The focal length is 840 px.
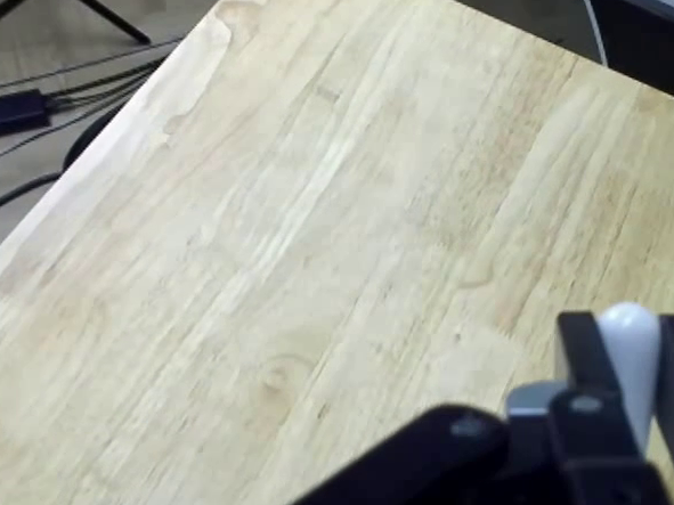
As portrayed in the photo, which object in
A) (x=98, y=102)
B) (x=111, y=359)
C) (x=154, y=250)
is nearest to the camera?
(x=111, y=359)

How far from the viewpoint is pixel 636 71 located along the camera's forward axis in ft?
4.228

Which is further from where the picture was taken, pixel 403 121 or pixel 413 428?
pixel 403 121

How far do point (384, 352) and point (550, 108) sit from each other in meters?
0.216

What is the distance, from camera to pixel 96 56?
1.467 m

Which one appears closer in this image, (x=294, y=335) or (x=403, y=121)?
(x=294, y=335)

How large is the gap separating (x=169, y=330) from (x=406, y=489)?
1.274 feet

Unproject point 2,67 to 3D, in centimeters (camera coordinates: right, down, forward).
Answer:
(-51.8, -29.2, 144.5)

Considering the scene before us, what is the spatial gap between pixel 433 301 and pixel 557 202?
0.362 feet

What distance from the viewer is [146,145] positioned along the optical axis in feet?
1.784

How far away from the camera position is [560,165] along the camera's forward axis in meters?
0.540

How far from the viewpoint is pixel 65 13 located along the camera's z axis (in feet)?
4.968

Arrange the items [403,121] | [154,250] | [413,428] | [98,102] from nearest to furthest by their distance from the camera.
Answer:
[413,428], [154,250], [403,121], [98,102]

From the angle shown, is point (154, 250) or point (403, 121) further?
point (403, 121)

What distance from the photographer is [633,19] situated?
4.367 ft

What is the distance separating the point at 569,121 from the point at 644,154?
5.6cm

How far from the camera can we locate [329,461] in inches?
17.40

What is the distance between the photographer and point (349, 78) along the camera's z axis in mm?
575

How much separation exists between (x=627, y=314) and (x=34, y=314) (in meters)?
0.394

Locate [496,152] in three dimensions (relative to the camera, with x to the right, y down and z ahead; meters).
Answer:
(0.105, -0.067, 0.545)

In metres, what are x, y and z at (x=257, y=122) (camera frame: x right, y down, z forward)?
(-0.049, -0.083, 0.554)

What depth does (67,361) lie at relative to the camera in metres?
0.471

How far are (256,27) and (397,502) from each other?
1.737 feet
